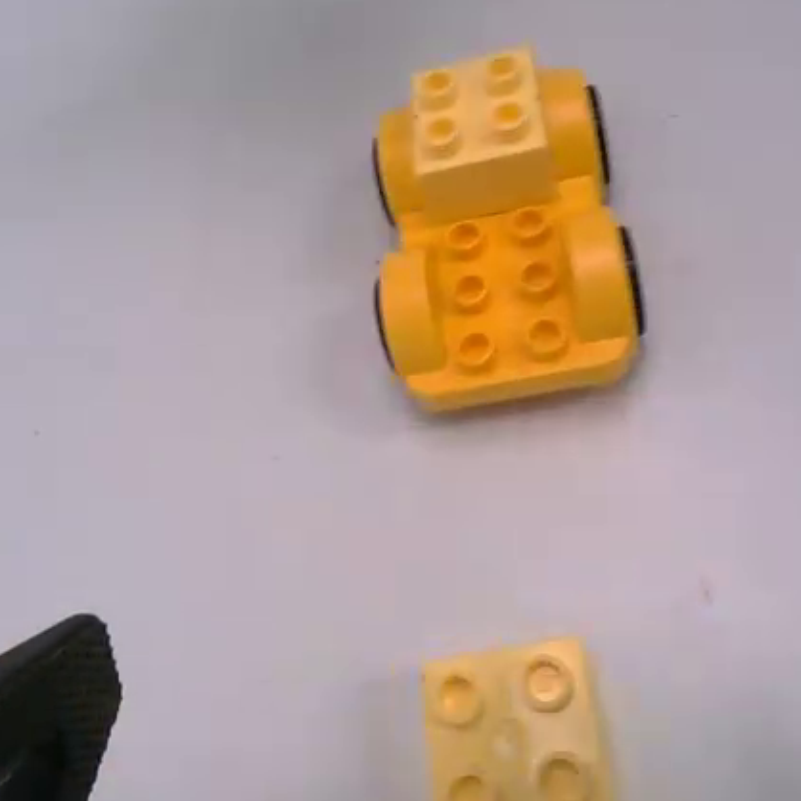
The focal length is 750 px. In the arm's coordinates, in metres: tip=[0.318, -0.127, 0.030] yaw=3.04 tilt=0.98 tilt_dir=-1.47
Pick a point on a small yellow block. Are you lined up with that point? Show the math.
Small yellow block: at (518, 748)
Spot straight below the gripper: (551, 693)
Gap right in the image ~ -0.007 m
Gap up in the image ~ -0.009 m
Image right, in the arm's axes = (cos(yaw), sin(yaw)) = (cos(3.04), sin(3.04)) = (-0.995, 0.101)
Image up, in the arm's axes = (-sin(yaw), cos(yaw)) = (-0.101, -0.995)
Move = gap right * image right + gap up * image up = -0.007 * (-0.995, 0.101) + (-0.009) * (-0.101, -0.995) = (0.008, 0.008) m
New position = tip + move = (0.318, -0.127) + (0.008, 0.008) = (0.326, -0.119) m
Distance to move = sqrt(0.008**2 + 0.008**2) = 0.011 m
Lined up (within 0.02 m)? 0.011 < 0.02, so yes
